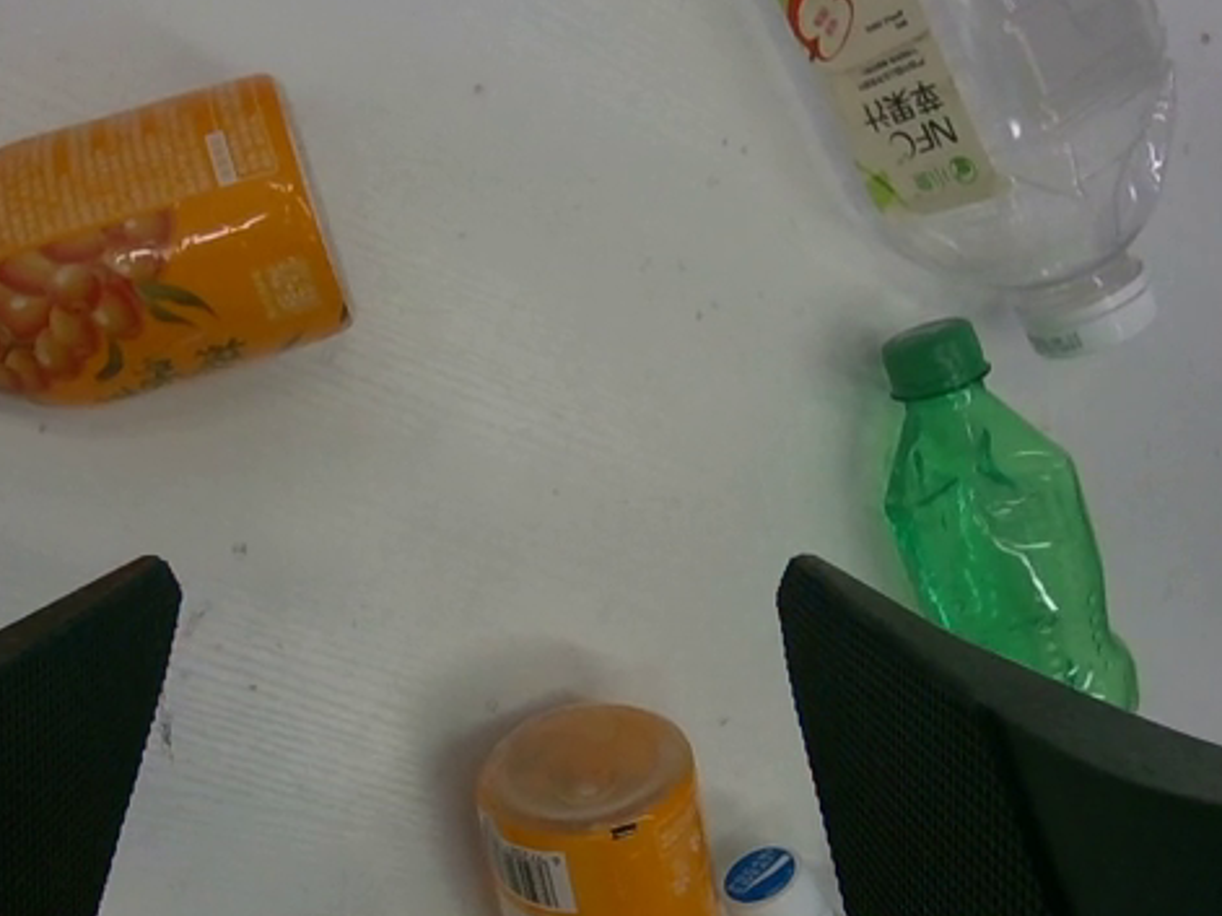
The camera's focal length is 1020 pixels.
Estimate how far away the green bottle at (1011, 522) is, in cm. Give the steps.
Real span: about 6.1 cm
Endpoints: (897, 556), (1084, 501)
Span in the image = sqrt((1084 - 897)^2 + (556 - 501)^2) = 195 px
Depth = focal length * real span / span in the image = 1020 * 6.1 / 195 = 31.9 cm
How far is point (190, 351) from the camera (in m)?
0.226
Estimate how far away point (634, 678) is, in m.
0.333
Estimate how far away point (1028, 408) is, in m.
0.391
